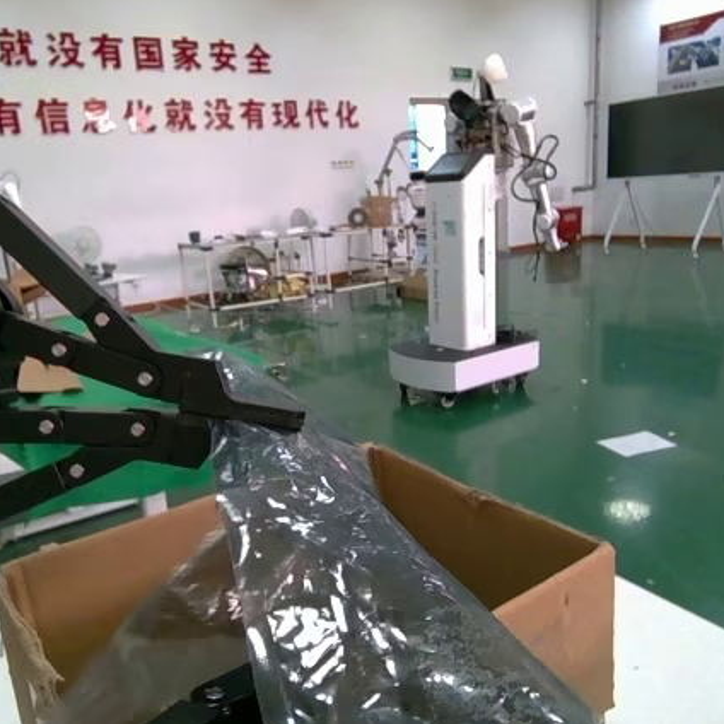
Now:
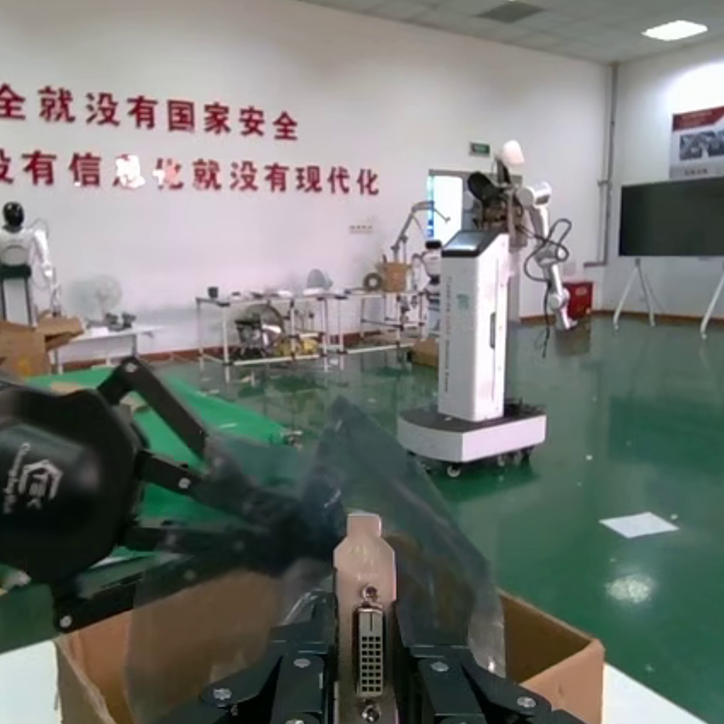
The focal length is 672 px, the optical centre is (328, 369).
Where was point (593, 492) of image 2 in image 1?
[589, 415]
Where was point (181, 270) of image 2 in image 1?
[161, 216]
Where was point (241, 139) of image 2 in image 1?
[213, 75]
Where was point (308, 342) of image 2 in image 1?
[295, 283]
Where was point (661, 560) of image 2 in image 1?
[659, 477]
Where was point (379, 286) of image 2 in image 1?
[365, 221]
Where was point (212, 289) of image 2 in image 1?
[193, 233]
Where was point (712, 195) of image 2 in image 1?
[702, 109]
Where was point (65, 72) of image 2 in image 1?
[22, 11]
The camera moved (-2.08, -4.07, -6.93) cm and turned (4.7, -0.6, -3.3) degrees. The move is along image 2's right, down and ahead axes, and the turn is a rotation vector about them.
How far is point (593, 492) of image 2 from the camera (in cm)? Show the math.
Match in image 1: (589, 415)
Lens distortion: small
With the camera's turn undone = (589, 415) rotated by (-4.7, 0.6, 3.3) degrees = (595, 487)
Shift in y = 487 − 492 = -5 px, too small to triangulate
Depth ≈ 300.2 cm
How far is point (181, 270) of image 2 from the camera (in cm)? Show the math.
Match in image 1: (161, 216)
Lens distortion: small
With the camera's turn undone = (161, 216) rotated by (-4.7, 0.6, 3.3) degrees = (178, 264)
Shift in y = 264 − 270 = -6 px, too small to triangulate
Depth ≈ 641.0 cm
